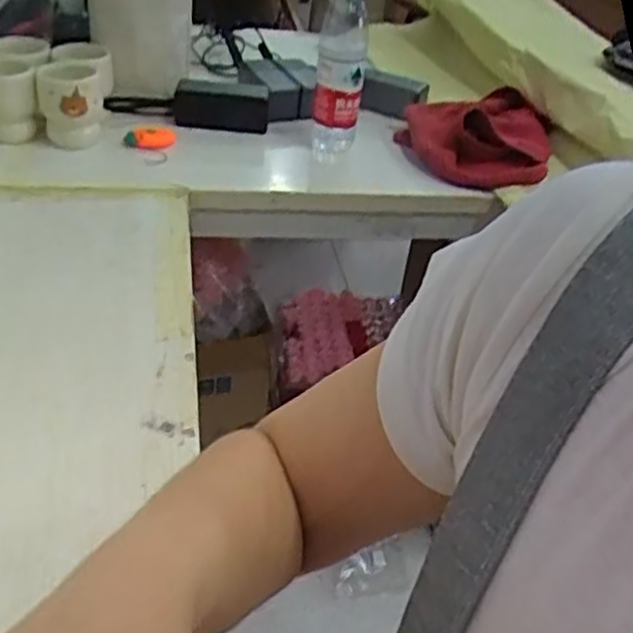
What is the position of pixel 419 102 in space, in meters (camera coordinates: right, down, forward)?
(0.149, -0.312, 1.076)

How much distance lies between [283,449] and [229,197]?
0.555m

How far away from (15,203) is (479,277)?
66.0 cm

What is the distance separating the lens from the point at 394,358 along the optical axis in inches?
12.31

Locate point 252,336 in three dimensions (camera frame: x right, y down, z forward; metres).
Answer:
(-0.111, 0.034, 1.262)

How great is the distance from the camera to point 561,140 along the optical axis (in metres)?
1.026

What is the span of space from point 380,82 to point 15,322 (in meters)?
0.710

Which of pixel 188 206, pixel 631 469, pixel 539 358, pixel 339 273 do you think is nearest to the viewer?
pixel 631 469

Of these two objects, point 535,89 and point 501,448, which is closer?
point 501,448

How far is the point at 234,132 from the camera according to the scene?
100.7 centimetres

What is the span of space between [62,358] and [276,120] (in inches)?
21.62

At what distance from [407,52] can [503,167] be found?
647mm

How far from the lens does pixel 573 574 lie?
0.720 feet

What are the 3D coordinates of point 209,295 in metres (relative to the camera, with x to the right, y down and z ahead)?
(-0.174, -0.033, 1.179)

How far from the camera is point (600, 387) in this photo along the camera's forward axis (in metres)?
0.227

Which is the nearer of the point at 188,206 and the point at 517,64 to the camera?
the point at 188,206

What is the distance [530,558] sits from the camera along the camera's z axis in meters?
0.232

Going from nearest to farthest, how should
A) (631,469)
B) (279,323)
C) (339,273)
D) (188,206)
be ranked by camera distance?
1. (631,469)
2. (188,206)
3. (279,323)
4. (339,273)

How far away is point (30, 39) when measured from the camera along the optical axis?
37.61 inches

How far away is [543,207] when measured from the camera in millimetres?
266

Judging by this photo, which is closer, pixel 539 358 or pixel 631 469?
pixel 631 469

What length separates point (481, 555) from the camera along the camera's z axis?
0.246 metres

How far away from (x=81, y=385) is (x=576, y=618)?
44.4 centimetres
